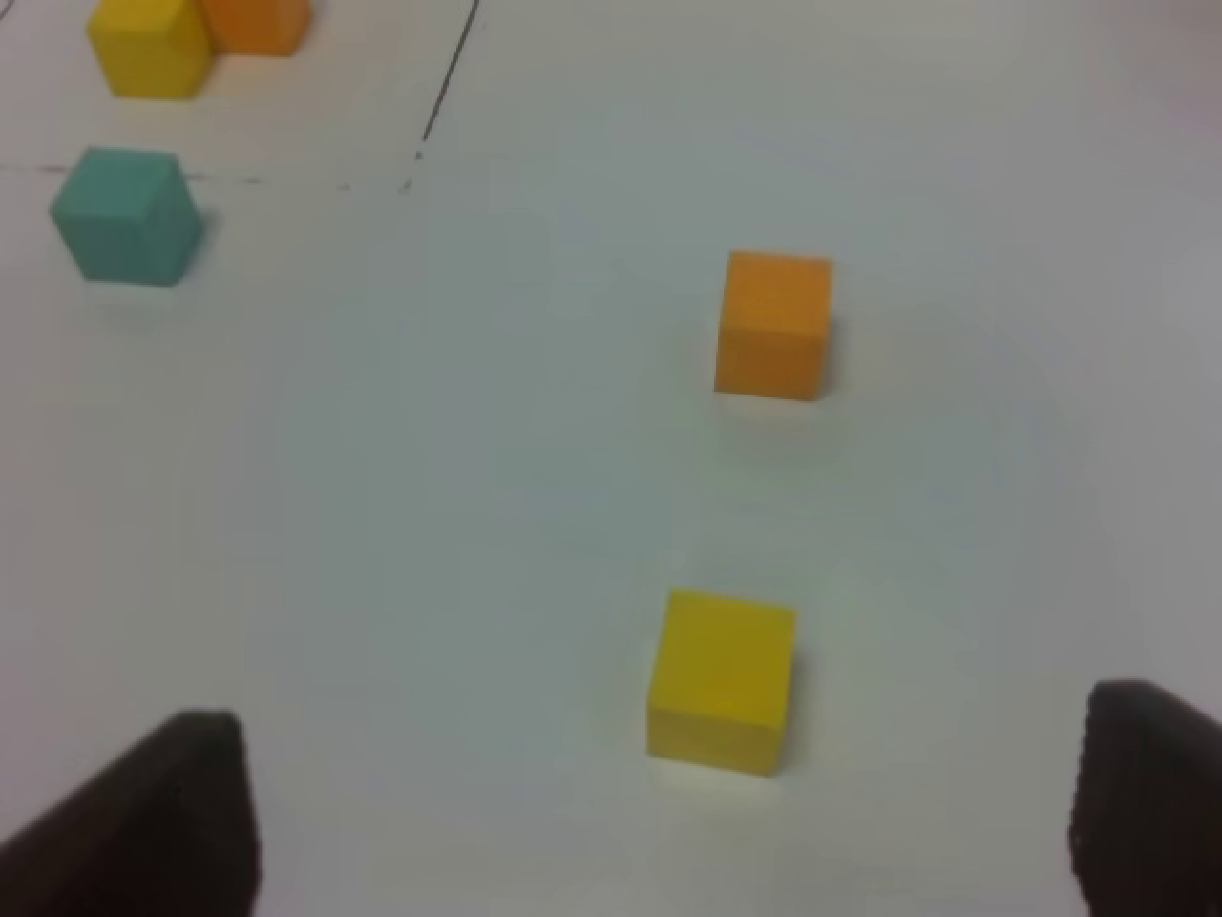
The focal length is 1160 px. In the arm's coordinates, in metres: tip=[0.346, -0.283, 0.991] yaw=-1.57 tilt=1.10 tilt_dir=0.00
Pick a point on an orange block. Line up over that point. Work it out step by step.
Orange block: pixel (778, 295)
Where the gripper would land: below the image
Offset right in the image ≈ 0.072 m
Offset up in the image ≈ 0.281 m
Image right, in the arm's axes = (cos(yaw), sin(yaw)) = (cos(-1.57), sin(-1.57)) = (0.001, -1.000)
Image up, in the arm's axes = (-sin(yaw), cos(yaw)) = (1.000, 0.001)
Move = offset right · image right + offset up · image up = 0.072 · (0.001, -1.000) + 0.281 · (1.000, 0.001) = (0.281, -0.072) m
Target = tip + move = (0.346, -0.283) + (0.281, -0.072) = (0.627, -0.355) m
Distance to move = √(0.281² + (-0.072)²) = 0.290 m
Lined up before the move (within 0.02 m)? 0.290 ≥ 0.02, so no
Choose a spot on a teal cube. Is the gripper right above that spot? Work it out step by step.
Teal cube: pixel (125, 214)
Where the gripper would land: below the image
Offset right in the image ≈ -0.191 m
Offset up in the image ≈ 0.338 m
Image right, in the arm's axes = (cos(yaw), sin(yaw)) = (cos(-1.57), sin(-1.57)) = (0.001, -1.000)
Image up, in the arm's axes = (-sin(yaw), cos(yaw)) = (1.000, 0.001)
Move = offset right · image right + offset up · image up = -0.191 · (0.001, -1.000) + 0.338 · (1.000, 0.001) = (0.338, 0.191) m
Target = tip + move = (0.346, -0.283) + (0.338, 0.191) = (0.684, -0.092) m
Distance to move = √(0.338² + 0.191²) = 0.388 m
Lined up (within 0.02 m)? 0.388 ≥ 0.02, so no
